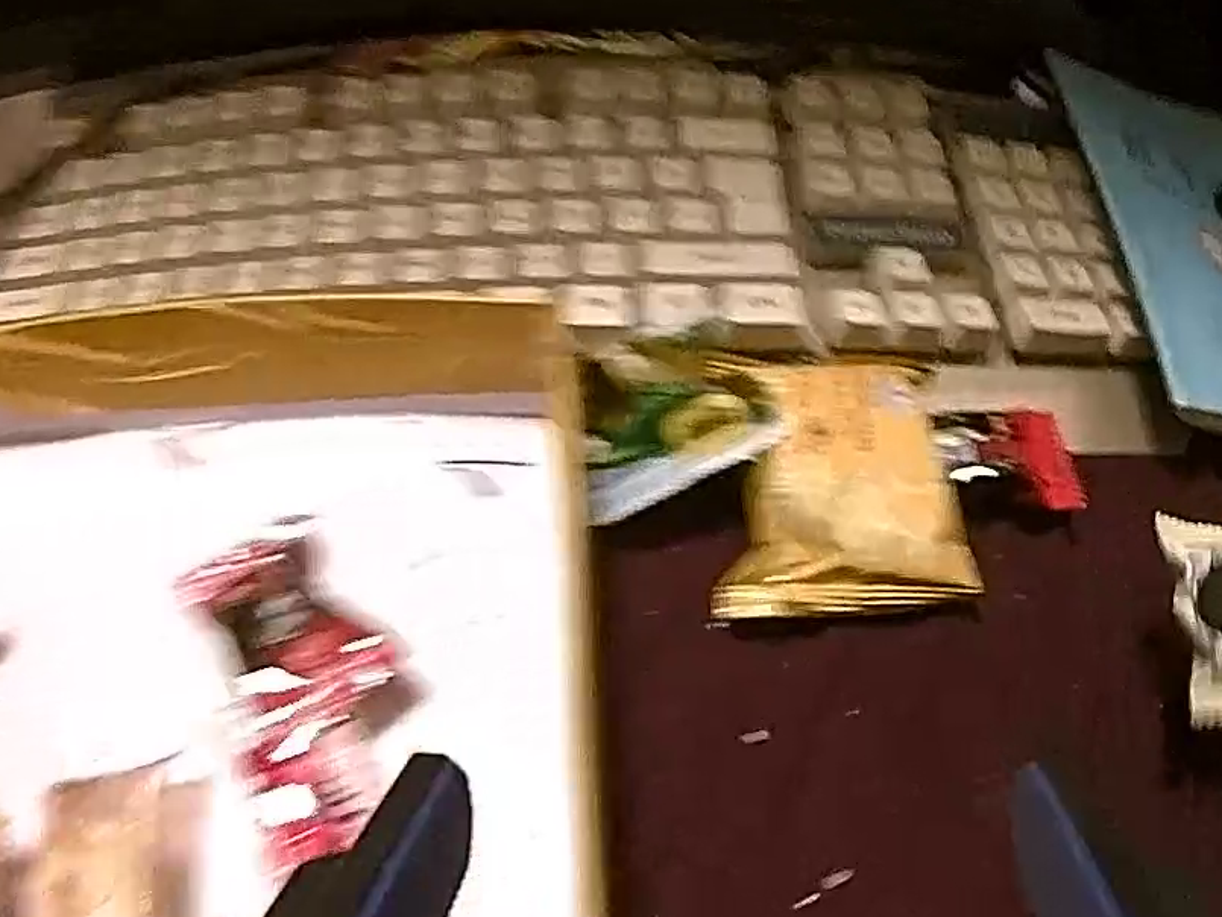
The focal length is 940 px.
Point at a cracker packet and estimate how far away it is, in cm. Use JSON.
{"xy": [852, 513], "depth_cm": 22.9}
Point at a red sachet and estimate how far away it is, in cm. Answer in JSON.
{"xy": [311, 665], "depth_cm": 19.1}
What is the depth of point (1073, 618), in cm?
25.1
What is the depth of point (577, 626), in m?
0.18
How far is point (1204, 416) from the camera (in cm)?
26.9
